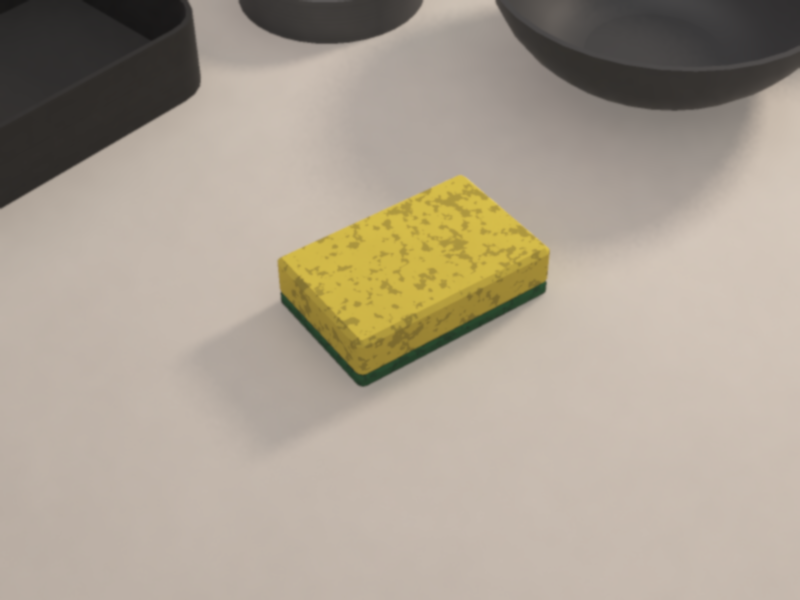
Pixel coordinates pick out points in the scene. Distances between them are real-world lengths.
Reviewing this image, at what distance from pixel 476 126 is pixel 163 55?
0.480 ft

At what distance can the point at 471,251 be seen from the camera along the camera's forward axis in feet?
1.75

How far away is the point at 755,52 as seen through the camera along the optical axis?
25.98 inches

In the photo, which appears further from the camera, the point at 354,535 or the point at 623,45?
the point at 623,45

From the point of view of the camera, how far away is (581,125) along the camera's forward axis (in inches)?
24.84

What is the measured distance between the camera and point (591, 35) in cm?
67.7

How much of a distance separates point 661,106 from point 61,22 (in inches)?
11.94

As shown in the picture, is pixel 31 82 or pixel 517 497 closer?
pixel 517 497

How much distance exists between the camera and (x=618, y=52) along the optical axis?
66.6 cm

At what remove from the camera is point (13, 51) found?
671mm

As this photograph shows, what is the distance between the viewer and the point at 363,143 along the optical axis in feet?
2.04

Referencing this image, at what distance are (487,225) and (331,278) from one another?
0.224 ft

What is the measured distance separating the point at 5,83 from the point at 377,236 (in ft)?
0.74

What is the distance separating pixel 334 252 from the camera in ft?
1.75

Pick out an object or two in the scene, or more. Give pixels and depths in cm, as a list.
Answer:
- sponge (412, 278): 52.2 cm

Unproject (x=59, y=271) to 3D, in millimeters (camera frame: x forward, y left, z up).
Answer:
(562, 140, 12)

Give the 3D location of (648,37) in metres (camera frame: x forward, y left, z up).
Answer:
(0.675, -0.123, 0.130)

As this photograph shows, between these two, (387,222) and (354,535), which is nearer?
(354,535)
